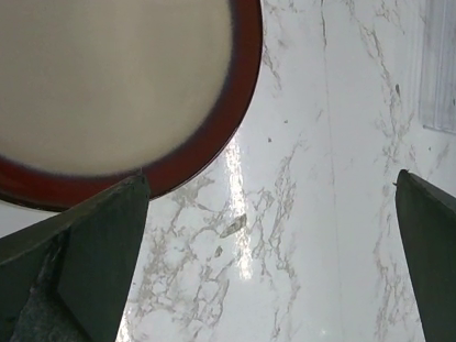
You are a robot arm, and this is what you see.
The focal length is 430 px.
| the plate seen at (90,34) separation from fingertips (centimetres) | 14.2 |
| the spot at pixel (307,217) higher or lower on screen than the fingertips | lower |
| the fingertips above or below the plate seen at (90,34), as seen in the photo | below |
